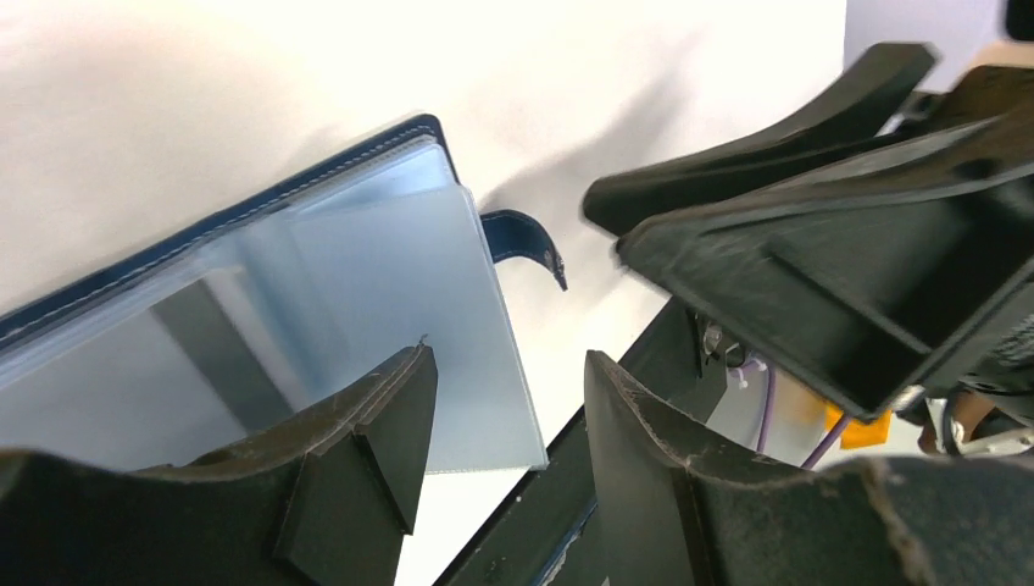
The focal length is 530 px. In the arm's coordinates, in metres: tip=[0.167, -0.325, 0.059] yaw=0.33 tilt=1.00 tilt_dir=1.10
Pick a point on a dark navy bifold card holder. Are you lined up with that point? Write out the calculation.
Dark navy bifold card holder: at (203, 338)
Going straight down, the gripper lands at: (472, 345)
Offset right in the image ≈ -0.064 m
Offset up in the image ≈ 0.011 m
Image right, in the arm's axes = (cos(yaw), sin(yaw)) = (cos(0.33), sin(0.33)) = (0.946, 0.324)
Image up, in the arm's axes = (-sin(yaw), cos(yaw)) = (-0.324, 0.946)
Move = offset right · image right + offset up · image up = -0.064 · (0.946, 0.324) + 0.011 · (-0.324, 0.946) = (-0.064, -0.010) m
New position = tip + move = (0.167, -0.325) + (-0.064, -0.010) = (0.103, -0.335) m
Length of the move = √((-0.064)² + (-0.010)²) = 0.065 m
Lined up (within 0.02 m)? 0.065 ≥ 0.02, so no
